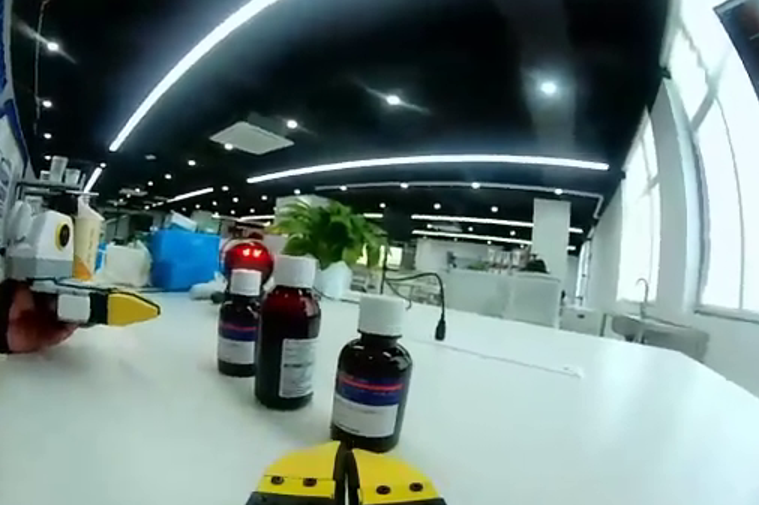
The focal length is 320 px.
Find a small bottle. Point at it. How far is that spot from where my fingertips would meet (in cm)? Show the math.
Where the fingertips would meet: pixel (383, 423), depth ~ 12.8 cm
Small bottle: pixel (374, 375), depth ~ 17.7 cm
Forward = object depth - fingertip depth = 17.7 - 12.8 = 4.9 cm
Right of the fingertips ~ -0.2 cm
Down from the fingertips ~ -0.9 cm
Total distance = sqrt(forward**2 + right**2 + down**2) = sqrt(4.9**2 + (-0.2)**2 + (-0.9)**2) = 5.0 cm
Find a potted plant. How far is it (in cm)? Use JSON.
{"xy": [330, 233], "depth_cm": 93.9}
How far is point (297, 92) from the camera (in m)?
2.998
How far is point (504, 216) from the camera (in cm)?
490.6
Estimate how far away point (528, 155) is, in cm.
340.9
